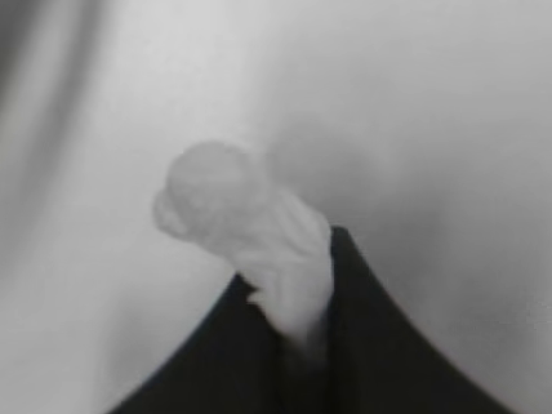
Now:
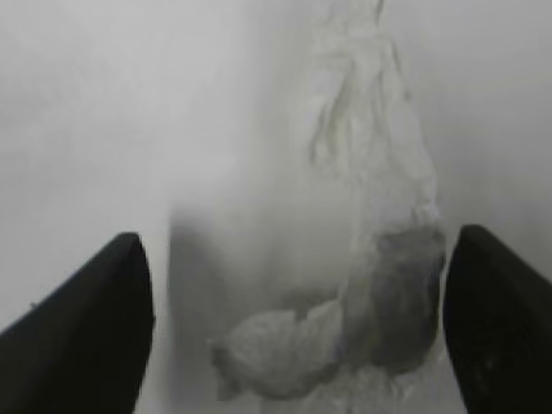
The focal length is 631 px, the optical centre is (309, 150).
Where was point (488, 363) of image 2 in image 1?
on the gripper
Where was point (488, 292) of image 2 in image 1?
on the gripper
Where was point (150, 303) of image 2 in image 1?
on the gripper
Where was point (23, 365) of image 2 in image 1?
on the gripper
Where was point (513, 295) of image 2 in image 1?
on the gripper
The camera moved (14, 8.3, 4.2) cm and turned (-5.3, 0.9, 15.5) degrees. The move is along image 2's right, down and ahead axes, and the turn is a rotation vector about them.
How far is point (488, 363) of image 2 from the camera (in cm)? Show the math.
Same point in image 1: it moves with the camera, so can't triangulate
Depth ≈ 10.1 cm
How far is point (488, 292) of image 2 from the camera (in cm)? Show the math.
Same point in image 1: it moves with the camera, so can't triangulate
Depth ≈ 10.0 cm
